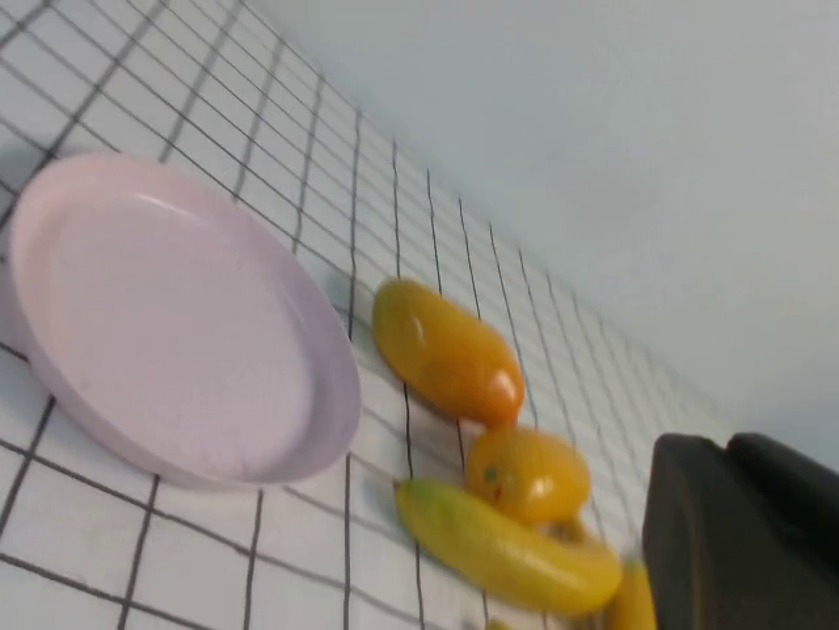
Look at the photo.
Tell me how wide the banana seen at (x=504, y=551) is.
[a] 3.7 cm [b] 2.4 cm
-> [a] 3.7 cm
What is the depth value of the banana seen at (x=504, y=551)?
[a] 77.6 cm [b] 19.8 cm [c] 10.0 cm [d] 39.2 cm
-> [d] 39.2 cm
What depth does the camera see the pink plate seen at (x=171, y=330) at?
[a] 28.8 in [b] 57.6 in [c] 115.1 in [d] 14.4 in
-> [d] 14.4 in
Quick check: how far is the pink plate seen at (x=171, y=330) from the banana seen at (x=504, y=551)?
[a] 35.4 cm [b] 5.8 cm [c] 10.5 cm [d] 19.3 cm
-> [d] 19.3 cm
